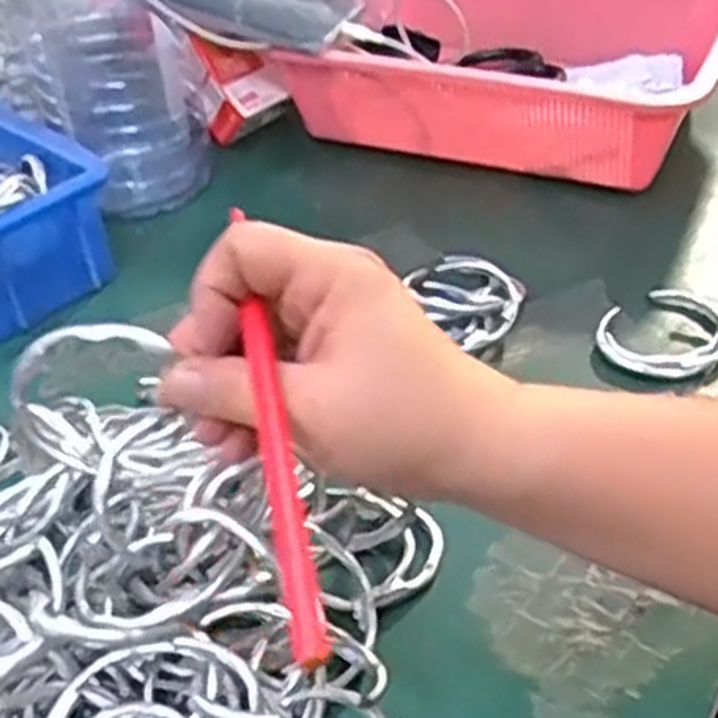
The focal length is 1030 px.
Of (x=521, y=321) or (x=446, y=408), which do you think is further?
(x=521, y=321)

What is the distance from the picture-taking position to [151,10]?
63.8 centimetres

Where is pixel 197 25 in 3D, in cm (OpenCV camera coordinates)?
(-10.0, -20.6, 64.1)

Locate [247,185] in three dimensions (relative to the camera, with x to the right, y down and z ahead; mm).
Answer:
(-74, -116, 691)

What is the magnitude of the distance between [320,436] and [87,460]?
10.4 cm

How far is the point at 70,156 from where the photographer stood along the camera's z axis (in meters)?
0.574

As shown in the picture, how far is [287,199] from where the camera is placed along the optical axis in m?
0.675

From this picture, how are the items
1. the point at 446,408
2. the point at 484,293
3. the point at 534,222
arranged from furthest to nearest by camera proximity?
the point at 534,222, the point at 484,293, the point at 446,408

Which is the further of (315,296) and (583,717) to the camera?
(583,717)

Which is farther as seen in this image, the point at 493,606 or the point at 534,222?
the point at 534,222

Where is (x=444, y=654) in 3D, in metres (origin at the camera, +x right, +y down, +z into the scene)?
(0.033, 0.112, 0.391)

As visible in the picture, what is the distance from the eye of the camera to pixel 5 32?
2.235 feet

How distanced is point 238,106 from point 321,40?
0.088m

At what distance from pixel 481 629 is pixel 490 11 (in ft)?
1.796

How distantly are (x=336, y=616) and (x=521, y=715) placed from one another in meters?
0.081

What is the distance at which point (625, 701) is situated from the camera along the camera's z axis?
0.373m

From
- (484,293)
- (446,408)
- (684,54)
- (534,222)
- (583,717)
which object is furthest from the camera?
(684,54)

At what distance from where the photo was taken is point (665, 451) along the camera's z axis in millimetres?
327

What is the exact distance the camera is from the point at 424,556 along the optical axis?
16.78 inches

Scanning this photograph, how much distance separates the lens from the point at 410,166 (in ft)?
2.213

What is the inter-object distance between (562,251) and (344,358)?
30.3 centimetres

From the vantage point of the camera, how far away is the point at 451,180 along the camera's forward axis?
658 millimetres

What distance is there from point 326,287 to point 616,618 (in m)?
0.182
